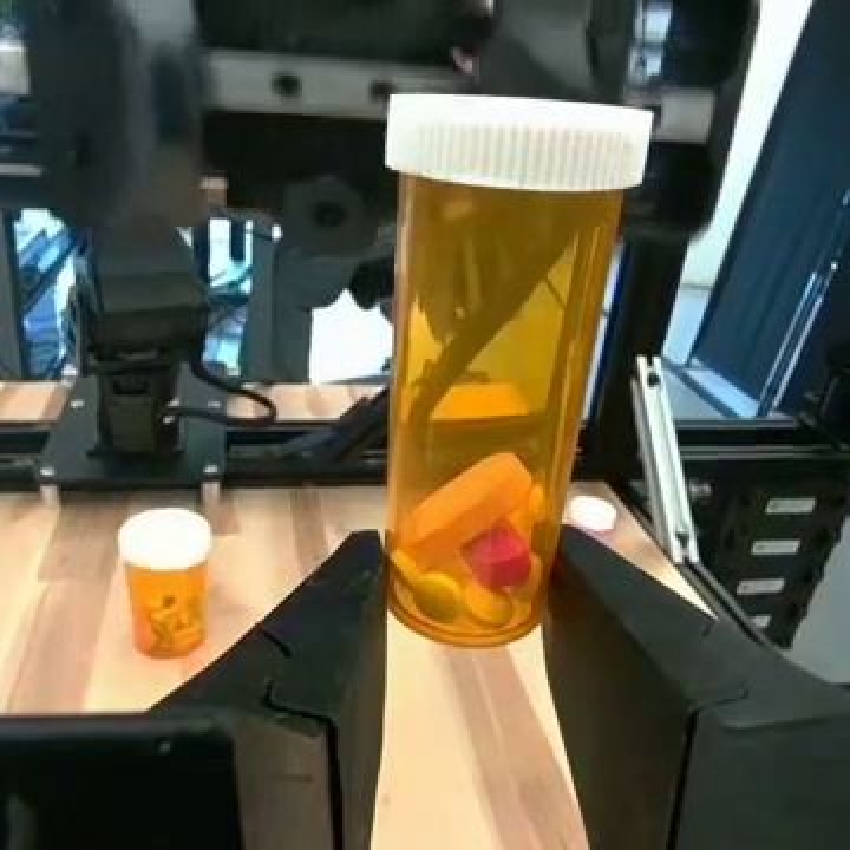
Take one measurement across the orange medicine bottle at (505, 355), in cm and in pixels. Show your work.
Actual size ≈ 6.2 cm
Endpoints: (487, 644), (521, 100)
Apparent size = √((521 - 487)² + (644 - 100)²) = 545 px
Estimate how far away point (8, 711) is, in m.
0.361
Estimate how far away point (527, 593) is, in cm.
9.5
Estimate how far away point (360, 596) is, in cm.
8.2
